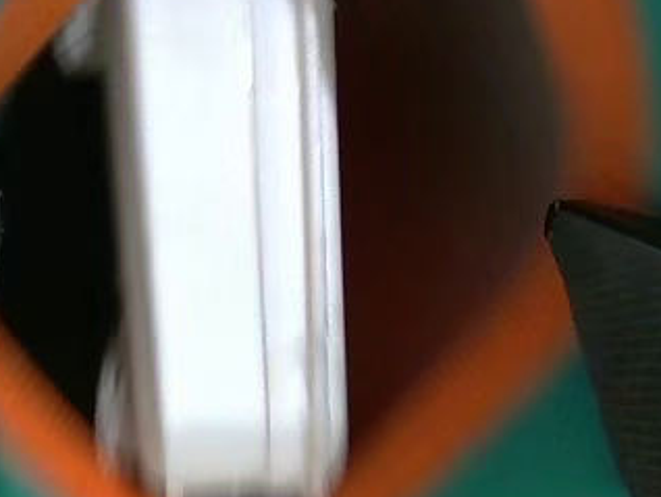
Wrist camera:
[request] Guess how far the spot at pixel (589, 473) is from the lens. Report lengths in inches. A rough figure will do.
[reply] 4 inches
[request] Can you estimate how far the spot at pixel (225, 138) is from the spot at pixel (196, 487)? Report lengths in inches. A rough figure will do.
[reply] 2 inches
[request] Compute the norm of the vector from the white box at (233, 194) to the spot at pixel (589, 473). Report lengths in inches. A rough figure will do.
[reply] 2 inches
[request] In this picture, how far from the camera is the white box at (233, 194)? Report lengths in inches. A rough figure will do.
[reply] 4 inches
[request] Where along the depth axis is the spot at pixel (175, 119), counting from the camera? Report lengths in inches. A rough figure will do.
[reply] 4 inches
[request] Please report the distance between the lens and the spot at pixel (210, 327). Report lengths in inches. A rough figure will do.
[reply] 4 inches
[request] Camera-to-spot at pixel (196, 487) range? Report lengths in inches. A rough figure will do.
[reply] 4 inches
